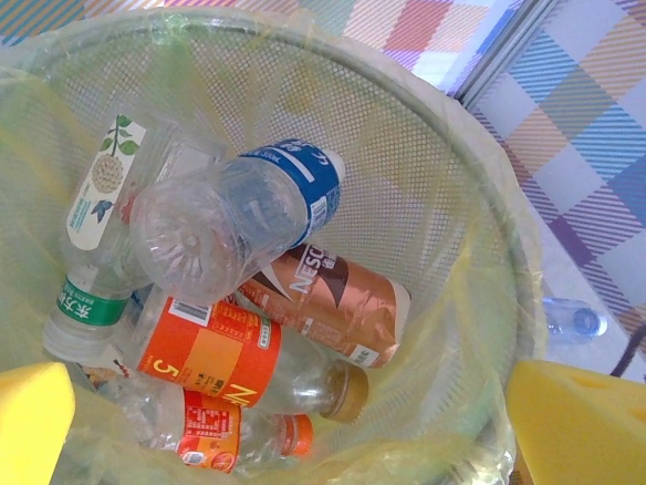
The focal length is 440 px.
Prompt: Fingertips to the binned bottles at (x=271, y=203): how far in centimeters?
Response: 14.6 centimeters

